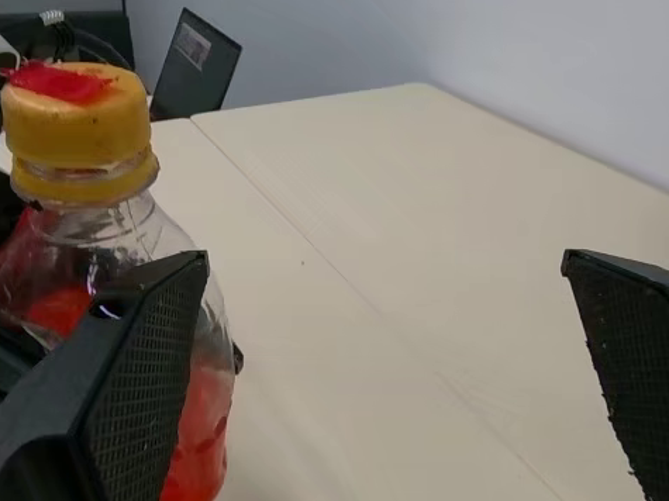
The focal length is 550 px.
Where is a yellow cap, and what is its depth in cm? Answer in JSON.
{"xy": [52, 132], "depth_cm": 9.8}
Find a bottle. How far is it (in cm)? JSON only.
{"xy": [85, 168], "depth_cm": 10.4}
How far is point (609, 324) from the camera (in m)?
0.087
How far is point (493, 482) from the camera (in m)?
0.281
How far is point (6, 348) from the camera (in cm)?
13.5
